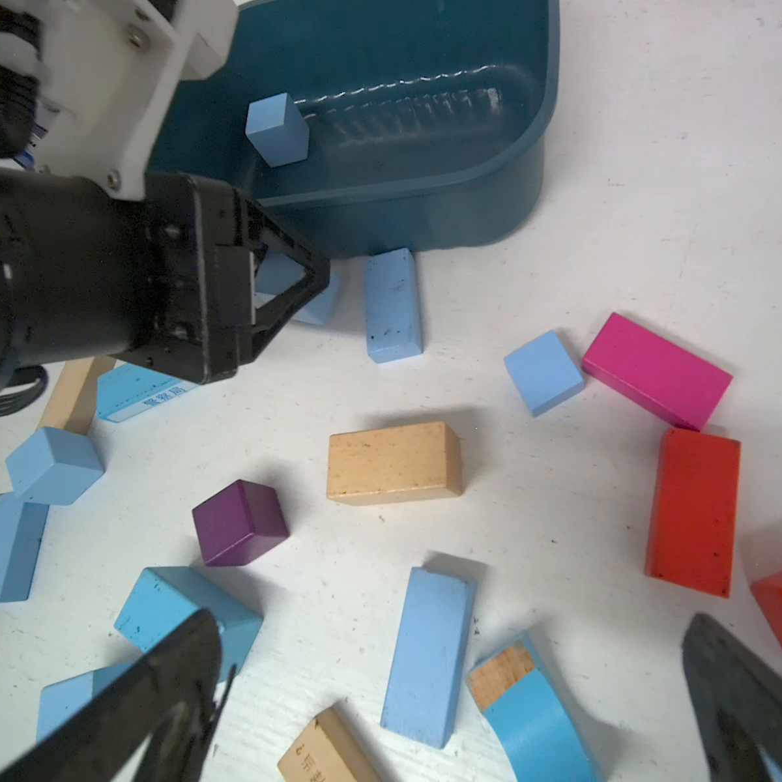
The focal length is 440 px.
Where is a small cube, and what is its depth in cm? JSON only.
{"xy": [543, 371], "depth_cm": 21.9}
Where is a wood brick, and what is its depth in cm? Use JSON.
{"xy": [392, 464], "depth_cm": 20.6}
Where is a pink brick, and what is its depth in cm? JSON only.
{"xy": [656, 371], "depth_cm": 20.5}
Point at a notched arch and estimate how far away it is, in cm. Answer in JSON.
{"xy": [536, 725], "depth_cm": 17.2}
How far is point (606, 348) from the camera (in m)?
0.214
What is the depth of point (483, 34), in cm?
29.8
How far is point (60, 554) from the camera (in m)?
0.269
